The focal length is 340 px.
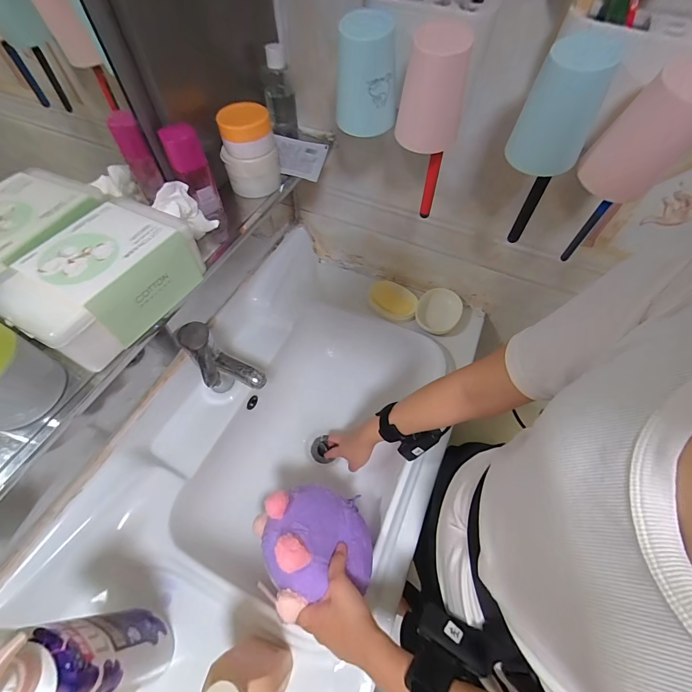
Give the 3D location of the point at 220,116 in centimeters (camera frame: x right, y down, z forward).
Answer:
(-16.1, -29.6, 43.0)

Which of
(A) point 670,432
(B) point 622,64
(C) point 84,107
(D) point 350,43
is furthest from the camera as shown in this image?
(C) point 84,107

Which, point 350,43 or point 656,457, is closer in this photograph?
point 656,457

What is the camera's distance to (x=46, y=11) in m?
0.503

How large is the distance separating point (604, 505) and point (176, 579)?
21.28 inches

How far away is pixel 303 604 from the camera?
1.323 ft

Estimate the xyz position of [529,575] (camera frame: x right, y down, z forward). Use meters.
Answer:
(0.143, 0.178, 0.262)

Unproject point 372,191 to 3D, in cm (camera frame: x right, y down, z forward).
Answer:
(5.1, -30.3, 65.5)

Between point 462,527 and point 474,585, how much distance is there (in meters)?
0.053

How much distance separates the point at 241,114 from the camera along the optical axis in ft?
1.424

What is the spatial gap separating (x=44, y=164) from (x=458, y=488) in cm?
160.5

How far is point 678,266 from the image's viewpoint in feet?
0.672

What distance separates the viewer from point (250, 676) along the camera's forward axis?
12.82 inches

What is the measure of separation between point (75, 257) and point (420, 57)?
415 mm

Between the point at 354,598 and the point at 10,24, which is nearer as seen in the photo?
the point at 354,598

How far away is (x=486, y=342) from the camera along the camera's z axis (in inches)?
31.09

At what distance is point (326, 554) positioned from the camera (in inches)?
16.83

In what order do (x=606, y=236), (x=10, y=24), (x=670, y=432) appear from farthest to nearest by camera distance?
(x=10, y=24) → (x=606, y=236) → (x=670, y=432)

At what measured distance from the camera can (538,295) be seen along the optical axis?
2.194ft

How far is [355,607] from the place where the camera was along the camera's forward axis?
0.370m

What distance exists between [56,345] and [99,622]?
30.5 cm

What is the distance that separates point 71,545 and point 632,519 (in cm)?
62.7

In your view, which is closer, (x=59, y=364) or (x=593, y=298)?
(x=593, y=298)
